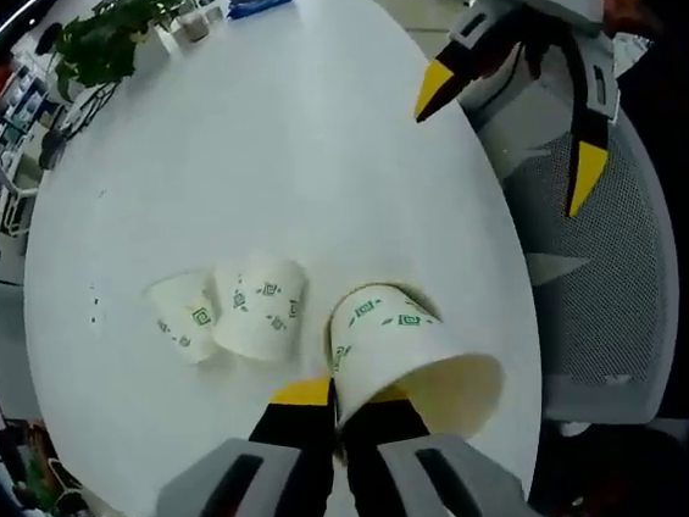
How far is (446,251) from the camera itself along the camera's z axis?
0.247 metres

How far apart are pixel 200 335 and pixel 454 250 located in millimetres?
255

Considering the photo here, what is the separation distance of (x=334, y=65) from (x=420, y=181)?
22.9 cm

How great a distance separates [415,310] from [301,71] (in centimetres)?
37.2

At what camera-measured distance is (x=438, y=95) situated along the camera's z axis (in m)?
0.143

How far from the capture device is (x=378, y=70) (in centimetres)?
30.0

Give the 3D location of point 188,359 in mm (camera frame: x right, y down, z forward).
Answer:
(-138, 91, 187)

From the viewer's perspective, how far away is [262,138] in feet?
0.938

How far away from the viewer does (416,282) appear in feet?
0.797

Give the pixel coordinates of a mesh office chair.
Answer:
(601,281)

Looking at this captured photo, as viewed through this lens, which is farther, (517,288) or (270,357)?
(517,288)

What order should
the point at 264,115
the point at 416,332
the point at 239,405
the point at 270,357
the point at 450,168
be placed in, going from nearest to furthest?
the point at 416,332 → the point at 270,357 → the point at 239,405 → the point at 450,168 → the point at 264,115

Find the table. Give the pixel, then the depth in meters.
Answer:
[266,146], 0.283 meters

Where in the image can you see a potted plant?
(120,23)

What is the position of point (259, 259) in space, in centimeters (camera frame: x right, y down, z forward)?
(-7.1, 0.1, 20.8)

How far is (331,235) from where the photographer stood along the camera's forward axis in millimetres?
256

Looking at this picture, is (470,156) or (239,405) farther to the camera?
(470,156)

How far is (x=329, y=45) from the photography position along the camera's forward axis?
31.9cm

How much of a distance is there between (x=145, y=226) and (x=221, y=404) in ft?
0.828

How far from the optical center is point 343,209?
0.856 feet
